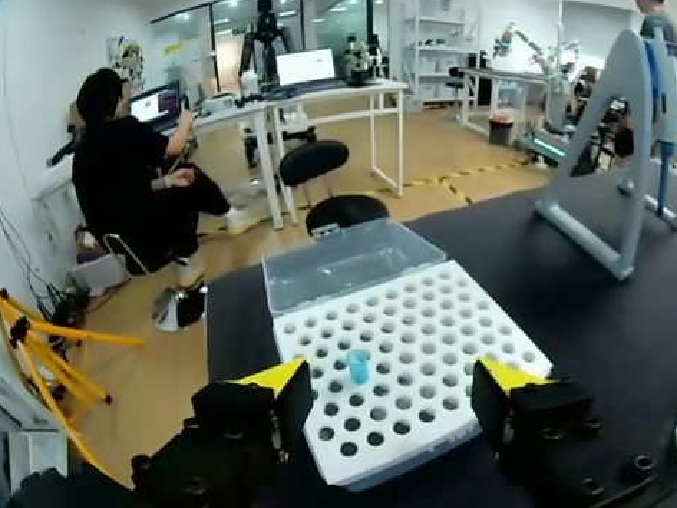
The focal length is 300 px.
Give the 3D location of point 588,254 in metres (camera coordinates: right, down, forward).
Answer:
(0.296, 0.002, 0.275)

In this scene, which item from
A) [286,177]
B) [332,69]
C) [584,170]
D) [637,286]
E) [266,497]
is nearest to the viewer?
[266,497]

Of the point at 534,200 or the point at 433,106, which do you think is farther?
the point at 433,106

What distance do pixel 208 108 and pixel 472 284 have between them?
158.3 cm

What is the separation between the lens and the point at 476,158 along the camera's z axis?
241.1cm

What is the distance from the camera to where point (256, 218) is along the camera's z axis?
189.9 centimetres

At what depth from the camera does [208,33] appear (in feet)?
12.750

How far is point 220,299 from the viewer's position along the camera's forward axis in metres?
0.295

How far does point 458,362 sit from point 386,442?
0.186ft

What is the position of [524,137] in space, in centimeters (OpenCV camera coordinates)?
(187.2, -122.5, 255.0)

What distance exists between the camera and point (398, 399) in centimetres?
13.1

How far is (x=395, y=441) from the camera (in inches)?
4.47

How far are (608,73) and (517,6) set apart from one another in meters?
5.909

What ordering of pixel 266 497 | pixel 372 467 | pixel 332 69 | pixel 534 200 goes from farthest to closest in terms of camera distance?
pixel 332 69 > pixel 534 200 > pixel 266 497 > pixel 372 467

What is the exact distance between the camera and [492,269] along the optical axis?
0.281m

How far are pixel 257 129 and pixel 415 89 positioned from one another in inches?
133.50

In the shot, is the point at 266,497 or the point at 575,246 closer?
the point at 266,497

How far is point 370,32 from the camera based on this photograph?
4.559 meters

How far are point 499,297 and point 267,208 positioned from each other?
1884 mm

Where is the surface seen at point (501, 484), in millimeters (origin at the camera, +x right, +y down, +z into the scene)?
(93, 146, 129)

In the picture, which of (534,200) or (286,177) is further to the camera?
(286,177)

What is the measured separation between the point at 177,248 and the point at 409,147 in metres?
2.259

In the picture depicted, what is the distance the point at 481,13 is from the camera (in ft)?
11.100
